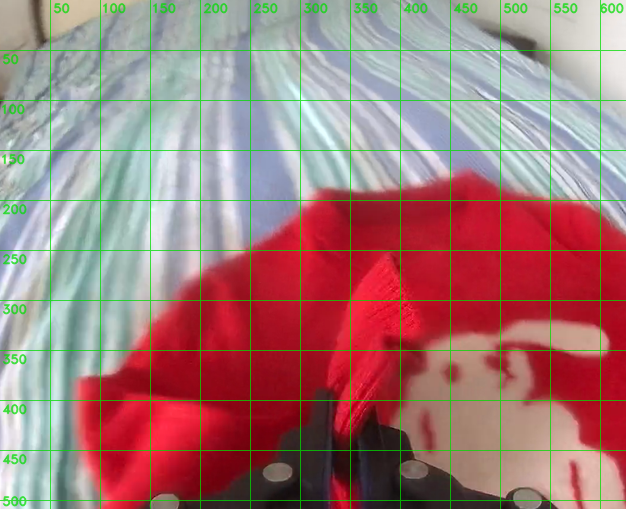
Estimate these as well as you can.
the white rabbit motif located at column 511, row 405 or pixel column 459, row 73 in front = The white rabbit motif located at column 511, row 405
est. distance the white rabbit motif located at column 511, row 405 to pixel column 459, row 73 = 61.9 cm
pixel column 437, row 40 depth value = 80.4 cm
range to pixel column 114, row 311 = 22.5 cm
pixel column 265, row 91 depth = 52.4 cm
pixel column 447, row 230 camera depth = 25.9 cm
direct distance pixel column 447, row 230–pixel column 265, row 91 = 39.4 cm
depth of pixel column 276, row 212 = 28.6 cm
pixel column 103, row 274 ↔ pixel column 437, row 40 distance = 93.3 cm
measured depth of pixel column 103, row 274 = 25.2 cm
